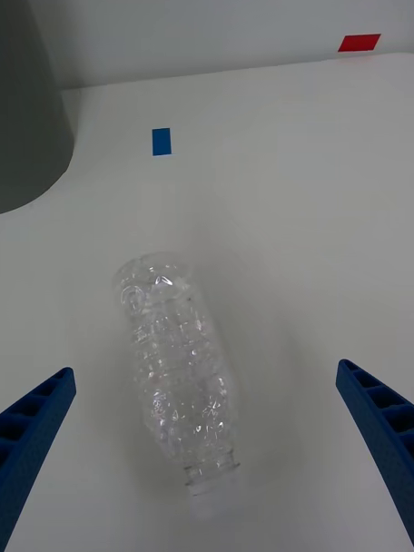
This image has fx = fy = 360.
<question>Which one is farther, camera-wise: point (304, 438) or point (21, 209)?</question>
<answer>point (21, 209)</answer>
<question>Which one is farther, camera-wise: point (76, 344) or point (349, 537)?</question>
<answer>point (76, 344)</answer>
<question>Which one is farther, camera-wise: point (331, 504) or point (127, 109)?</question>
<answer>point (127, 109)</answer>
<question>How far is the PET bottle near (176, 366) from me, looking through this camera (millimeters)? No need to be exact.</question>
<answer>251 mm</answer>
<question>What's the distance between point (349, 537) and the PET bottle near (176, 366) (millimeters)? No need to be exact.</question>
<answer>151 mm</answer>
<question>camera to point (125, 432) distance pls
Answer in millimeters. No need to be exact.</question>
<answer>248 mm</answer>
<question>What's the distance between point (21, 209) and point (304, 438) (millimeters)? No need to be exact.</question>
<answer>311 mm</answer>
